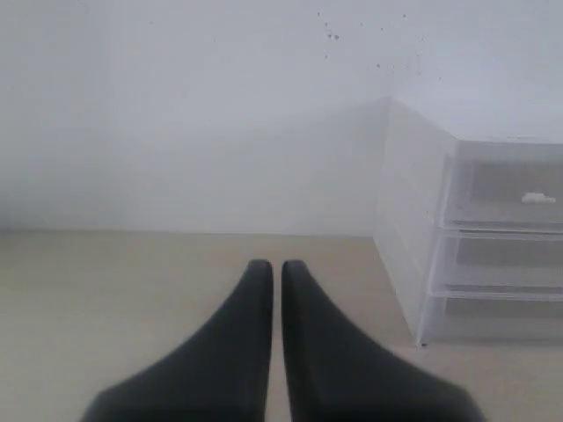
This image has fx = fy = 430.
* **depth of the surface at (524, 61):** 59.4 centimeters
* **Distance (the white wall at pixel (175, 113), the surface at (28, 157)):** 23.1 centimeters
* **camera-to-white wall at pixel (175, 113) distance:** 62.3 centimeters
